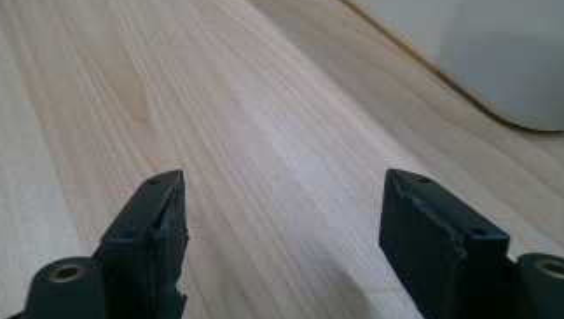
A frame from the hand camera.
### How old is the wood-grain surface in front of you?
I can't tell its age.

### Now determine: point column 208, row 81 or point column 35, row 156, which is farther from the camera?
point column 208, row 81

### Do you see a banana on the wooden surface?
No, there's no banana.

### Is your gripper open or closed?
My gripper is open, with a wide gap between its two dark fingers.

